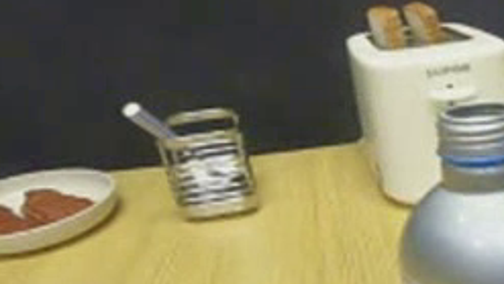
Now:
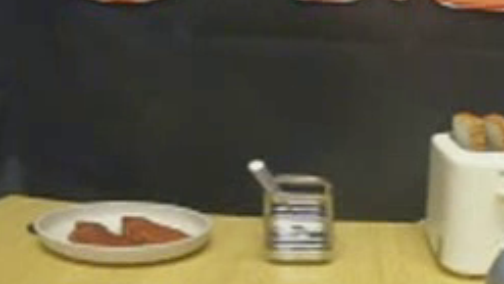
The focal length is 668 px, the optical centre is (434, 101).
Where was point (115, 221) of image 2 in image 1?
[18, 200]
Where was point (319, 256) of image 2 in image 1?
[242, 204]
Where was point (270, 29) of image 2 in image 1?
out of view
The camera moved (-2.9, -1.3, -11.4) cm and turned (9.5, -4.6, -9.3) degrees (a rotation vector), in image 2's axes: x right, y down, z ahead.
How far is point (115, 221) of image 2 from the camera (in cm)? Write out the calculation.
In image 1: (18, 200)
Lens distortion: too large to triangulate
Depth by eye ~ 73.7 cm
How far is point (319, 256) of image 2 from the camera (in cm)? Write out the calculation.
In image 1: (242, 204)
Lens distortion: too large to triangulate
Depth by eye ~ 66.9 cm
